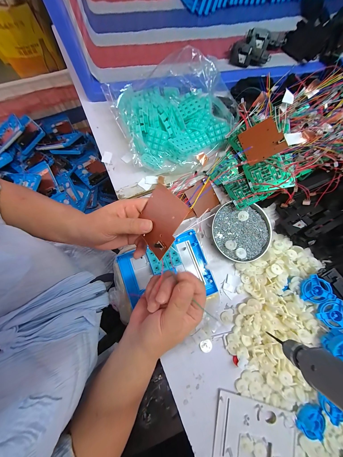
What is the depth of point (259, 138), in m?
0.343
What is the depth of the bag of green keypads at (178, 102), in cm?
37.7
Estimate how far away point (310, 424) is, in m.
0.295
